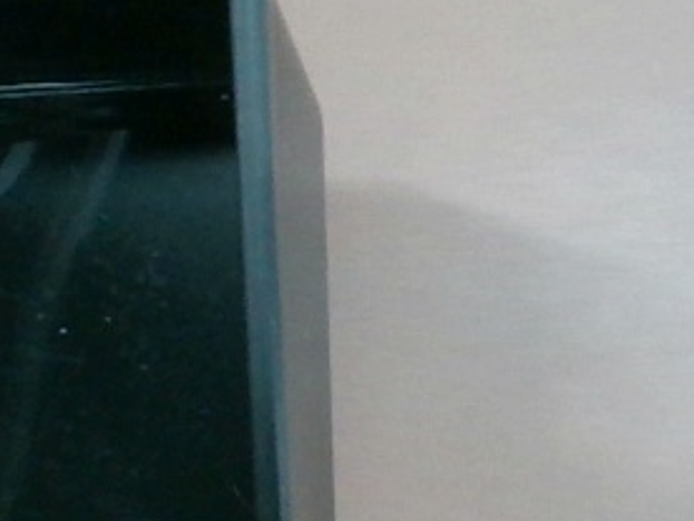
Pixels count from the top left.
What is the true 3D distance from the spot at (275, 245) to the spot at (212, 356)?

~11.0 centimetres

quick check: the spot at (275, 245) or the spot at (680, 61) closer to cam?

the spot at (275, 245)

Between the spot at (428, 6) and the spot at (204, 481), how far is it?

~15.2 centimetres

